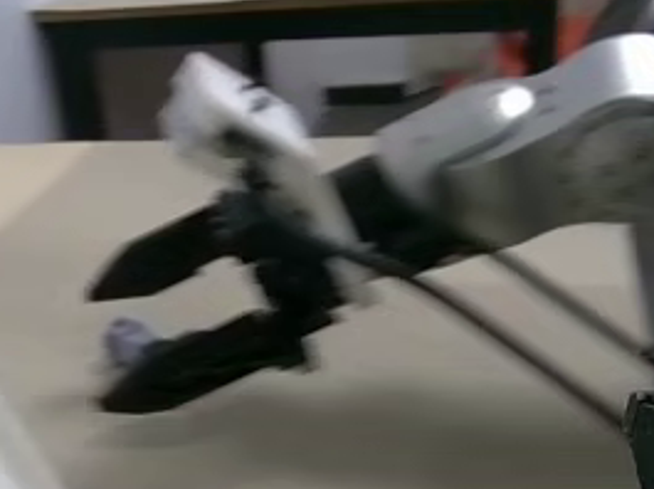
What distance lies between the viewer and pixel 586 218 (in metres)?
0.38

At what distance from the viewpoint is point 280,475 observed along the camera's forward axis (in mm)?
368

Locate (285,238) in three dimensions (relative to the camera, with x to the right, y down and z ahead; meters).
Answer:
(-0.016, -0.002, 0.363)

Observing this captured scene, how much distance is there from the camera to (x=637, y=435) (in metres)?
0.11

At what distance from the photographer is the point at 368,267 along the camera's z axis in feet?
1.23

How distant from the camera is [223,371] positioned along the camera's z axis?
0.38 metres

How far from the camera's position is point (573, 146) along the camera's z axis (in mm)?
352

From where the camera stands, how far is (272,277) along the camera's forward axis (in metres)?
0.37

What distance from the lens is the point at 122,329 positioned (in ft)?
1.50

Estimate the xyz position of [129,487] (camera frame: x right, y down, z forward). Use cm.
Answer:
(-7.7, 9.4, 36.5)

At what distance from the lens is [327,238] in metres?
0.37

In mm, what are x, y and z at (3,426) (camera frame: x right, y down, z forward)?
(-109, 61, 315)
